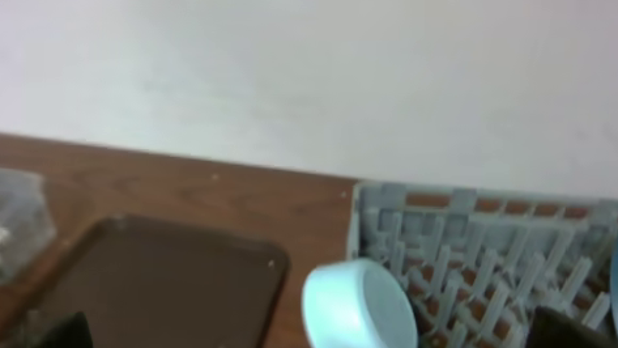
Prompt: What's the spatial distance between the surface at x=390, y=212 and the surface at x=200, y=237 in m?
Response: 0.278 metres

Prompt: I need the actual distance from the surface at x=163, y=128 to the surface at x=536, y=245, not the on-screen one. Measure in m.
Response: 0.633 metres

Prompt: Which is closer to where the photo was taken from, the surface at x=163, y=128 or the surface at x=536, y=245?
Response: the surface at x=536, y=245

Prompt: How far is the surface at x=504, y=251 from me, looking through this camera in m?
Response: 0.581 metres

Prompt: The surface at x=431, y=21 is less than 0.9 metres from camera, true? Reply YES or NO.
Response: YES

